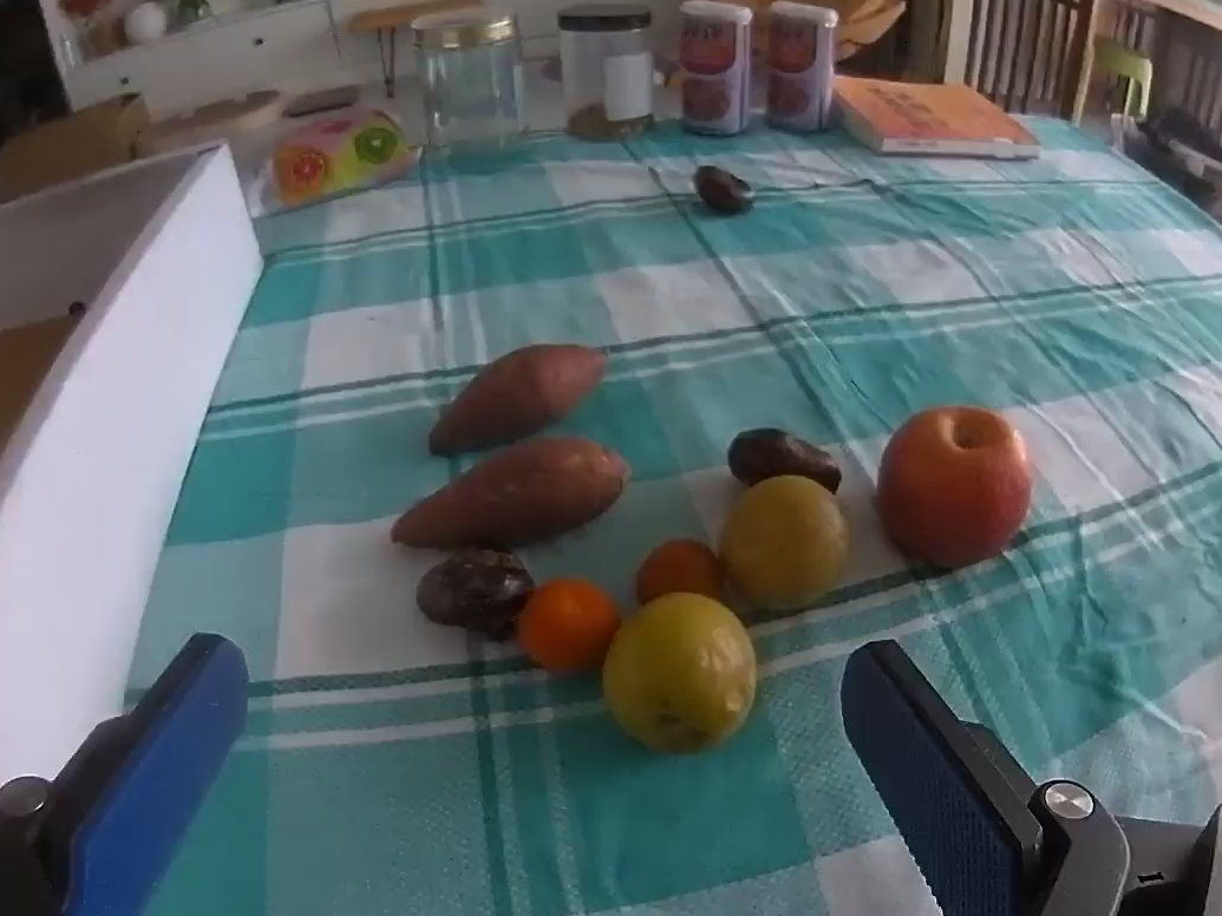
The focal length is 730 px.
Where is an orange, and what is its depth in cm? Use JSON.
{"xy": [564, 630], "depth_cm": 24.2}
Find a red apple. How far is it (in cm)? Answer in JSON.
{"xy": [952, 476], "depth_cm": 24.3}
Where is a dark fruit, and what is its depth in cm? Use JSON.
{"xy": [762, 455], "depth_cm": 28.1}
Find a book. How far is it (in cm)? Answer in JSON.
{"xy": [893, 118], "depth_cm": 58.8}
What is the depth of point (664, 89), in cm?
61.1
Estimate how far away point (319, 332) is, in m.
0.425
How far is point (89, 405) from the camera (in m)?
0.249
